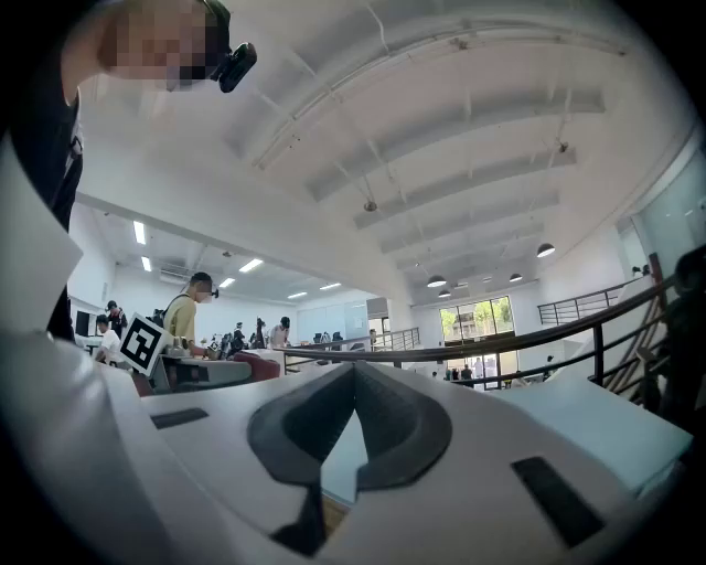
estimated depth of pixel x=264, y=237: 2.01 metres
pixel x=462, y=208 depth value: 3.56 metres
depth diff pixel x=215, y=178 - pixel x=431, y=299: -5.22 metres
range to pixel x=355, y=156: 2.31 metres
